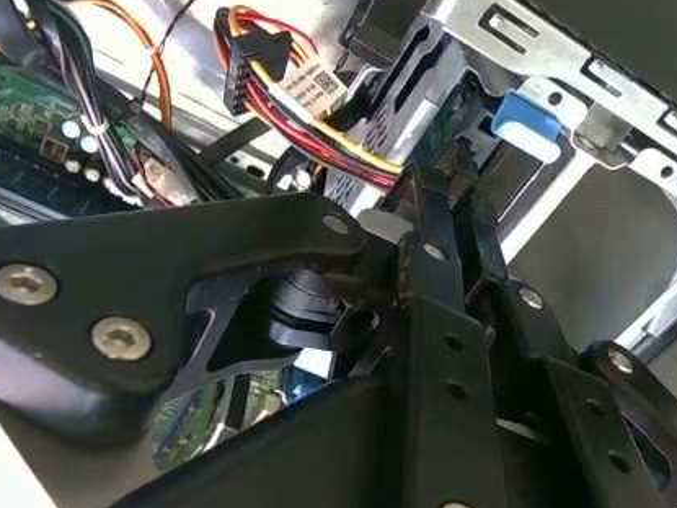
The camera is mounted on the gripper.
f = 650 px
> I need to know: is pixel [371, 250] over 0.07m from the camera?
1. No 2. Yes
2
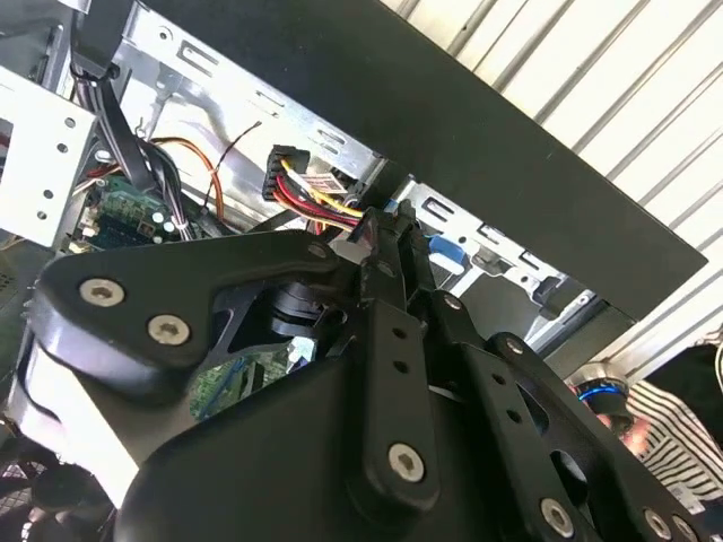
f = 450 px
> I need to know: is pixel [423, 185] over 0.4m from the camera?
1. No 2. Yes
1
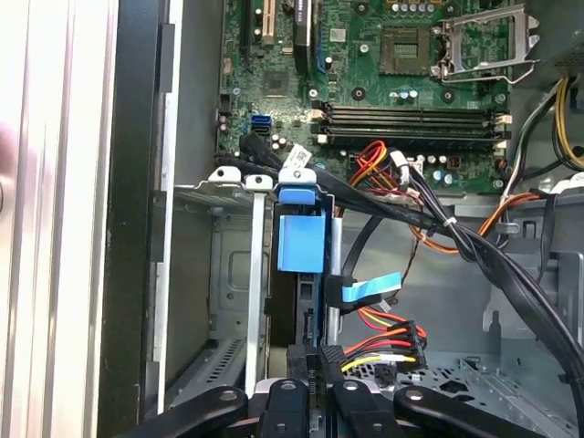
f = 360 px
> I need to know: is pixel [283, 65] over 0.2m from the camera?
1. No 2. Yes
2
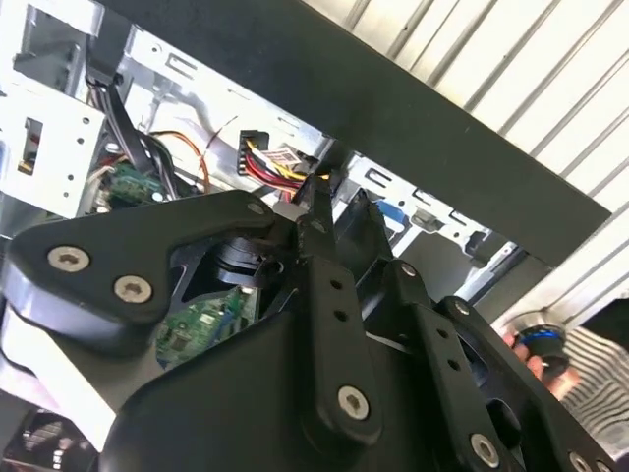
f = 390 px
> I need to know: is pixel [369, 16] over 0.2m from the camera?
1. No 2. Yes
2
